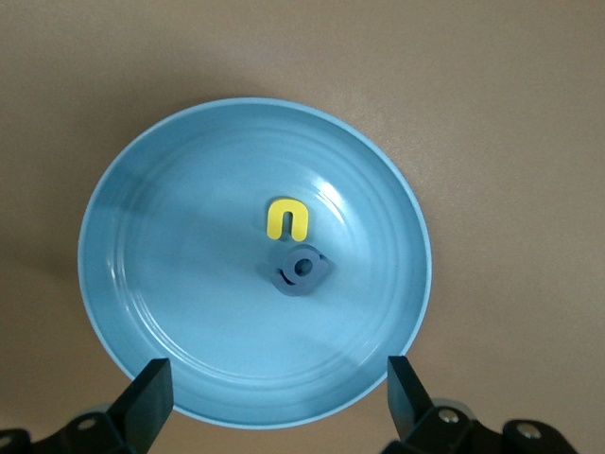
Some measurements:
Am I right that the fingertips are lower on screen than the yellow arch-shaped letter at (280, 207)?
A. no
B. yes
B
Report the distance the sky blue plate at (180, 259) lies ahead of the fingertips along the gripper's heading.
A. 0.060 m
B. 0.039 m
A
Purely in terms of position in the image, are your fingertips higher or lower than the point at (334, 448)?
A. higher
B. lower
A
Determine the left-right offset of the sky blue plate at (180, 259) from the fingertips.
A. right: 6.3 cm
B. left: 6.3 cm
B
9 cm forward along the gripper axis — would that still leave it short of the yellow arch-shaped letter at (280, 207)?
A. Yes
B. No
B
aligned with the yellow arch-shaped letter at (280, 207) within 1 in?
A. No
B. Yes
A
